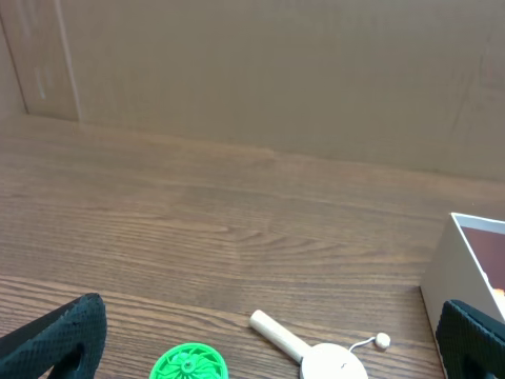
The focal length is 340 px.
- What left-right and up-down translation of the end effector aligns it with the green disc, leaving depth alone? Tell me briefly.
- Approximately 5.5 cm to the left and 13.5 cm down.
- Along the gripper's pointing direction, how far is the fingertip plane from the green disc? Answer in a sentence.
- I'd say 8.7 cm.
